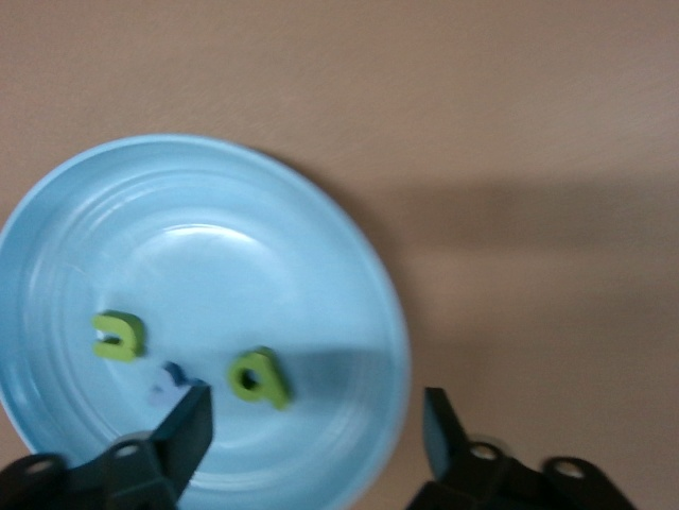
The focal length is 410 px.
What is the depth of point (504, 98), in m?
0.174
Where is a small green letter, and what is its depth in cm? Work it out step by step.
Location: (256, 377)
Edge pixels: (236, 393), (282, 374)
Apparent size = √((282 − 236)² + (393 − 374)²) = 50 px
True size ≈ 2.5 cm
Depth = focal length × true size ÷ apparent size = 410 × 2.5 ÷ 50 = 20.5 cm
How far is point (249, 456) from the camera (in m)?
0.211
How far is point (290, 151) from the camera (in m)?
0.188
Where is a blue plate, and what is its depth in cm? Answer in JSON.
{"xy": [192, 234], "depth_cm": 19.5}
